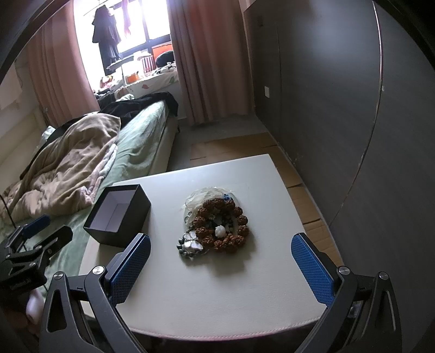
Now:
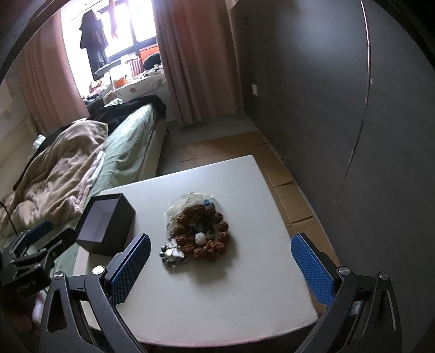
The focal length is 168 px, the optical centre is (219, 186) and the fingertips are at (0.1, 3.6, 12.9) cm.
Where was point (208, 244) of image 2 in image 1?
[228, 237]
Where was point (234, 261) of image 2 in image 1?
[253, 255]
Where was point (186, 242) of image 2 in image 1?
[207, 234]
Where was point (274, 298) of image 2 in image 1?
[292, 291]
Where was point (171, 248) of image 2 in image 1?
[190, 240]
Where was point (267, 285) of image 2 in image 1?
[285, 278]
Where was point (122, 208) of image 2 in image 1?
[139, 199]
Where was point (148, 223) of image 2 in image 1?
[164, 216]
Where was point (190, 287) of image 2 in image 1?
[207, 279]
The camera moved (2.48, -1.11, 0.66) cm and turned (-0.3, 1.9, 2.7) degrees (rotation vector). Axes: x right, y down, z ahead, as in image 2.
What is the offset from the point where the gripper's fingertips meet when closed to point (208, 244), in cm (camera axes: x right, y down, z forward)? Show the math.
In image 1: (228, 237)
Lens distortion: small
With the camera's turn undone = (228, 237) rotated by (0.3, -1.9, -2.7) degrees = (225, 236)
Disparity in x = 225 − 208 = 17 px
Pixels from centre = 225 − 219 = 6 px
Depth = (focal length × move right − pixels from centre × move ahead) ÷ disparity = (168 × 2.48 − 6 × 0.66) ÷ 17 = (416.64 − 3.96) ÷ 17 = 412.68 ÷ 17 = 24.3 cm
Right of the camera ≈ -1.7 cm
Down from the camera ≈ 8.7 cm
From the fingertips = (right, down, depth) − fingertips = (-1.7, 8.7, 24.3) − (0.1, 3.6, 12.9) = (-1.8, 5.1, 11.4) cm
Would the fingertips close on that exact spot? no
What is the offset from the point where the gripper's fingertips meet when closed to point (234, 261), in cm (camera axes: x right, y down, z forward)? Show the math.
In image 1: (253, 255)
Lens distortion: too large to triangulate
Depth by eye ≈ 22.5 cm
Right of the camera ≈ 2.1 cm
Down from the camera ≈ 10.9 cm
From the fingertips = (right, down, depth) − fingertips = (2.1, 10.9, 22.5) − (0.1, 3.6, 12.9) = (2.0, 7.3, 9.6) cm
Would the fingertips close on that exact spot? no
